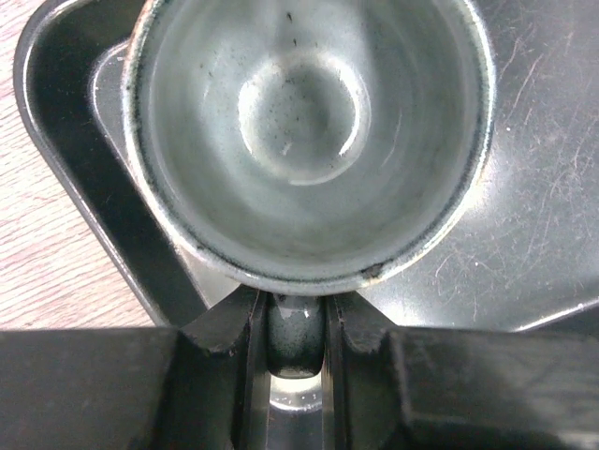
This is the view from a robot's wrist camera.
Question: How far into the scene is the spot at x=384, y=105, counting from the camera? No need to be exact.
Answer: 0.12 metres

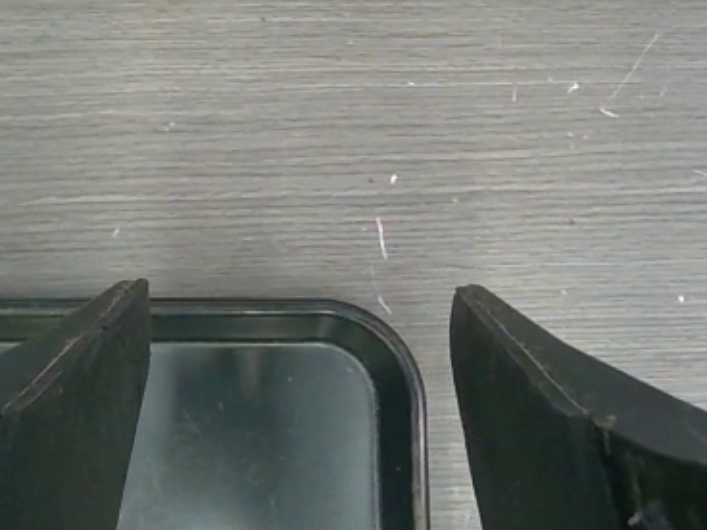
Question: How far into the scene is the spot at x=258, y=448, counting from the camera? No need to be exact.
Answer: 0.29 metres

